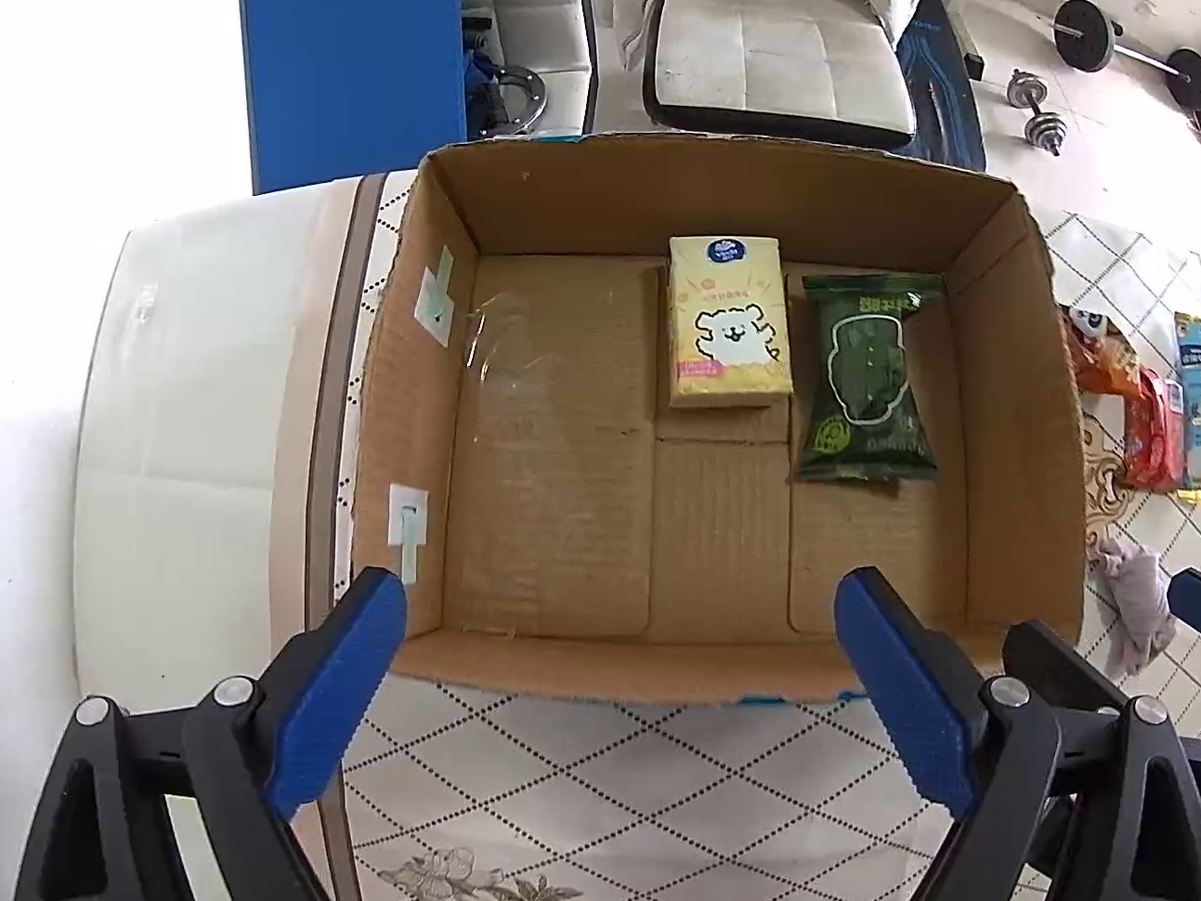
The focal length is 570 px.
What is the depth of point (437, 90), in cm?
62.8
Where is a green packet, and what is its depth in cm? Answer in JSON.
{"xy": [863, 421], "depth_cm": 29.5}
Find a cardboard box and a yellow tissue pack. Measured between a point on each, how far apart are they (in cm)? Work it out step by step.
Cardboard box: pixel (615, 547), depth ≈ 32.2 cm
Yellow tissue pack: pixel (729, 317), depth ≈ 30.3 cm
Offset in the image plane ≈ 14.5 cm
Depth offset = 32.2 − 30.3 = 1.9 cm
Straight-line distance = √(offset in the image plane² + depth offset²) = √(14.5² + 1.9²) = 14.6 cm
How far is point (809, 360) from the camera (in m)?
0.337
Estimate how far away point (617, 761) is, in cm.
30.3
